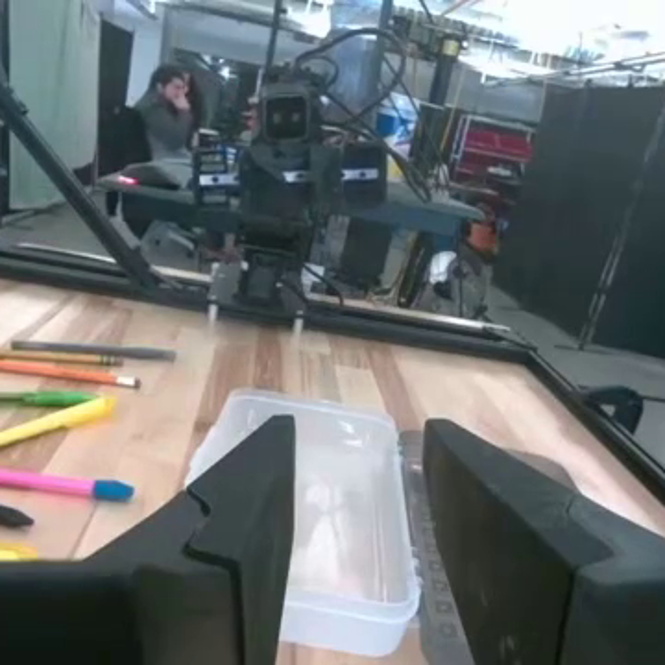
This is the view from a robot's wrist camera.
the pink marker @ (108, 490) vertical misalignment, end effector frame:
down 0.166 meters
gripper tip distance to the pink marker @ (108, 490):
0.307 meters
